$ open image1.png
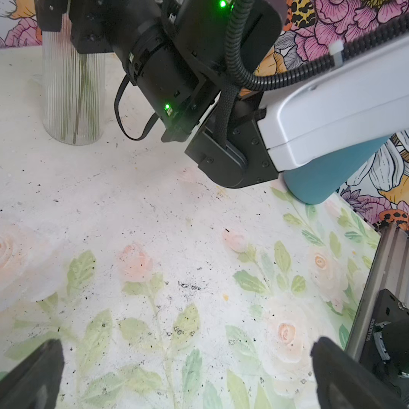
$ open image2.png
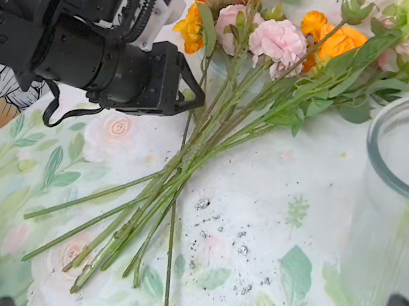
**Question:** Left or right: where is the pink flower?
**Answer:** Right.

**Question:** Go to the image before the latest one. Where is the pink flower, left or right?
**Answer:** Left.

